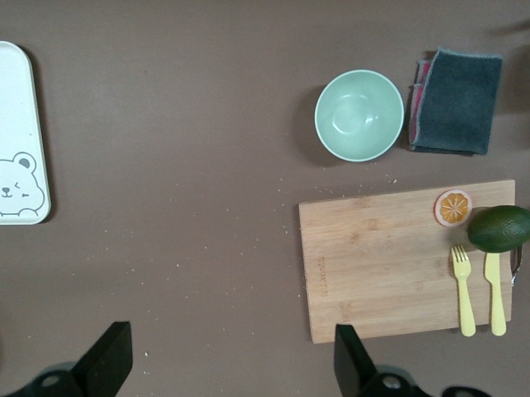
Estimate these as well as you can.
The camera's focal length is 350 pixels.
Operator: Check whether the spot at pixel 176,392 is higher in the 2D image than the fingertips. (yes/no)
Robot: No.
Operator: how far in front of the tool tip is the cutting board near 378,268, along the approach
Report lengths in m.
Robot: The cutting board near 378,268: 0.369m.
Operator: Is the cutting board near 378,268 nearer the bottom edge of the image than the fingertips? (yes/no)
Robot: No.
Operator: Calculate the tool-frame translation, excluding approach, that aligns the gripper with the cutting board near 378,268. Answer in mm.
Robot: Move 202mm right and 80mm down.
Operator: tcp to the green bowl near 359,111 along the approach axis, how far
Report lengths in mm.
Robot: Looks like 352mm.
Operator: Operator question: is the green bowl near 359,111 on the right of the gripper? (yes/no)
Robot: yes
